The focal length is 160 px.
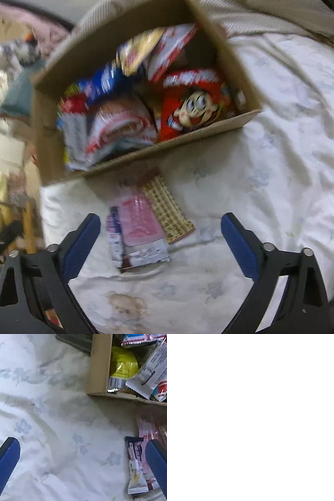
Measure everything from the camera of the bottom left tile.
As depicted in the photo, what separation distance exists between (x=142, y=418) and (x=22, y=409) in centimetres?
19.4

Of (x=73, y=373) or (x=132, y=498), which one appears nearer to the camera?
(x=132, y=498)

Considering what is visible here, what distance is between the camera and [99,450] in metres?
0.237

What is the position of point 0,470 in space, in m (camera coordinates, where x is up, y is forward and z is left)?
(-0.031, 0.081, 0.047)

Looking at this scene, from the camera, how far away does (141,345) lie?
0.205 meters

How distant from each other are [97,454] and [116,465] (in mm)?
33

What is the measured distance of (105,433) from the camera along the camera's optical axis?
0.806ft

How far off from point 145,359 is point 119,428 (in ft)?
0.364

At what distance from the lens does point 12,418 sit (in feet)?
0.737

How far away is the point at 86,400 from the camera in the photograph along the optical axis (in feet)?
0.828

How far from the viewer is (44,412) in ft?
0.767

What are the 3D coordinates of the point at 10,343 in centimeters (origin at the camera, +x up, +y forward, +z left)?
(13.3, 25.9, 13.6)

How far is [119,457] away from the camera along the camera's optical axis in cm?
23.9

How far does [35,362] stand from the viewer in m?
0.257

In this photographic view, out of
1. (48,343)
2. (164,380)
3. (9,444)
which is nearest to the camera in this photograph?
(9,444)

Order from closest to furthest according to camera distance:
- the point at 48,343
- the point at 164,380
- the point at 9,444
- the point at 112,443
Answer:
the point at 9,444, the point at 164,380, the point at 112,443, the point at 48,343

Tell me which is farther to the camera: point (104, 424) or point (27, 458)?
point (104, 424)

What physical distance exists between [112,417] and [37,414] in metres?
0.114

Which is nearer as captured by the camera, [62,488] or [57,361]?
[62,488]

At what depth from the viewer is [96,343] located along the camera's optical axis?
0.714ft

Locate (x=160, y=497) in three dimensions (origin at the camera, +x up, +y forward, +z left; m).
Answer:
(-0.138, 0.229, -0.127)

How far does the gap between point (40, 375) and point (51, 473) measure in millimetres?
152
